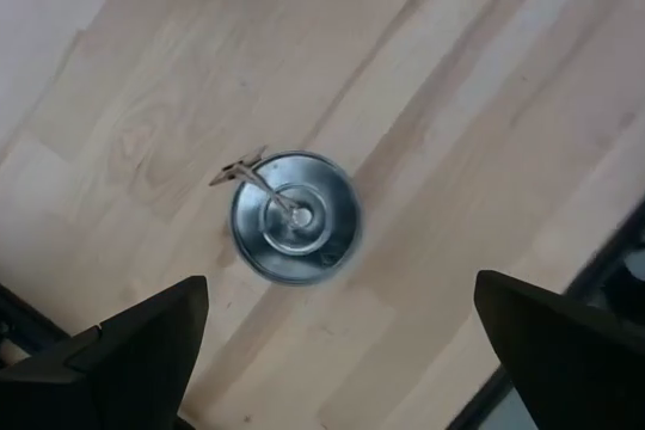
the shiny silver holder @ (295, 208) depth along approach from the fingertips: 11.1 cm
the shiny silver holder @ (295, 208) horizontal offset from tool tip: 1.5 cm left
